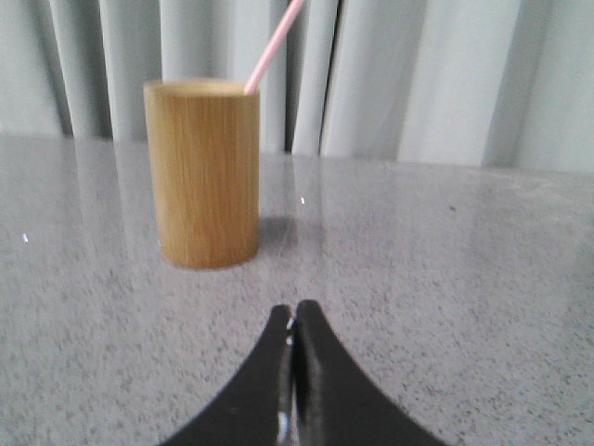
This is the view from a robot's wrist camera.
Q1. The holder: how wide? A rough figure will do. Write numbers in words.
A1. Eight centimetres.

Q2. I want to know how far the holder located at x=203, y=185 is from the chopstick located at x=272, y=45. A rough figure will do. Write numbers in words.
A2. Eleven centimetres.

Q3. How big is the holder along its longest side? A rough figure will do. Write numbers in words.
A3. Fifteen centimetres.

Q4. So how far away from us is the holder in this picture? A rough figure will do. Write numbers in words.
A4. Thirty-two centimetres.

